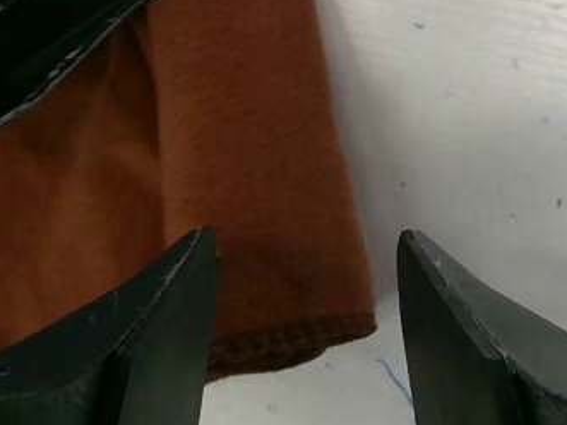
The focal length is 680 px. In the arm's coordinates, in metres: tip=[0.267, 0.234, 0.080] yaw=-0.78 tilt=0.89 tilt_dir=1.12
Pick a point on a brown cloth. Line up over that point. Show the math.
Brown cloth: pixel (192, 124)
Spot straight below the gripper: (357, 225)
Gap right in the picture ≈ -0.045 m
Gap up in the picture ≈ 0.027 m
Picture right, in the arm's axes = (cos(yaw), sin(yaw)) = (cos(-0.78), sin(-0.78)) = (0.711, -0.703)
Picture up, in the arm's axes = (-sin(yaw), cos(yaw)) = (0.703, 0.711)
Move = gap right * picture right + gap up * picture up = -0.045 * (0.711, -0.703) + 0.027 * (0.703, 0.711) = (-0.013, 0.051) m
Target = tip + move = (0.267, 0.234) + (-0.013, 0.051) = (0.254, 0.285) m
Length of the move = sqrt((-0.013)^2 + 0.051^2) = 0.053 m
Lined up to begin with (within 0.02 m)? 0.053 >= 0.02, so no
